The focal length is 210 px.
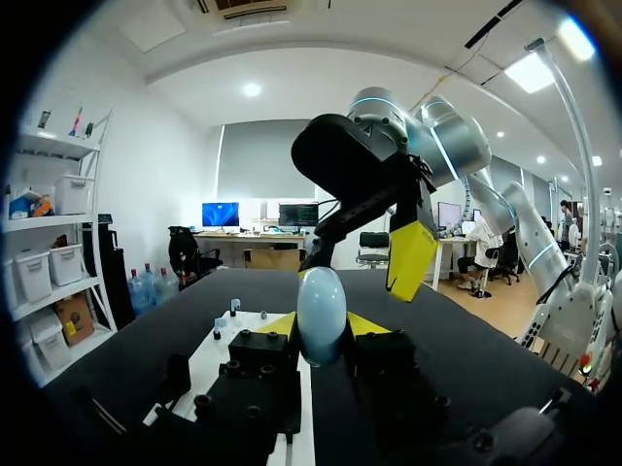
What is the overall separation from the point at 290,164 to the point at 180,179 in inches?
63.67

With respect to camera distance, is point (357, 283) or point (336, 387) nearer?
point (336, 387)

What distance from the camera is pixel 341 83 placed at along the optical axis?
6.030 feet

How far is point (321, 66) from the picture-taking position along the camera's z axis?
1.547 metres

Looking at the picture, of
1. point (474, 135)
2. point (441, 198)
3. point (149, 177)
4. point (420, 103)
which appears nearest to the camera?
point (474, 135)

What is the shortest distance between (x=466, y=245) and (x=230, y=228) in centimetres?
366.2

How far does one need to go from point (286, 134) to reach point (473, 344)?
320.5cm

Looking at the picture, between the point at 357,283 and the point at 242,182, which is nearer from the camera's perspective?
the point at 357,283

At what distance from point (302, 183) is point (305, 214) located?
0.569m

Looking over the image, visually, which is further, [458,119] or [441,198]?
[441,198]

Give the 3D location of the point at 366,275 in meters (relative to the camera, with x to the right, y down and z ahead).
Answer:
(0.152, 0.126, 0.656)

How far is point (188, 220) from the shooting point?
2514mm

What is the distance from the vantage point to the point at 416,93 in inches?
71.30

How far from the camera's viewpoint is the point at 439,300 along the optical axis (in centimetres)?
41.0

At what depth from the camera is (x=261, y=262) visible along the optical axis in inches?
58.74

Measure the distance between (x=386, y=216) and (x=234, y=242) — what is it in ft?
7.273

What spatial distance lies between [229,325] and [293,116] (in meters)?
3.082

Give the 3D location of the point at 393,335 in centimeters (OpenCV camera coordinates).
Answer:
(3.2, 4.4, 8.0)

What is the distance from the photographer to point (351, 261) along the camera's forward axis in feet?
9.636

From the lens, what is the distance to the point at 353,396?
0.168 meters

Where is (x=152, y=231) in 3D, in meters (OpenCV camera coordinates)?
(-1.964, -0.063, 1.788)

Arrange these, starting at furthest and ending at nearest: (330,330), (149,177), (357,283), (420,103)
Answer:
(420,103) > (149,177) > (357,283) > (330,330)

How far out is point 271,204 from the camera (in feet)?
9.413
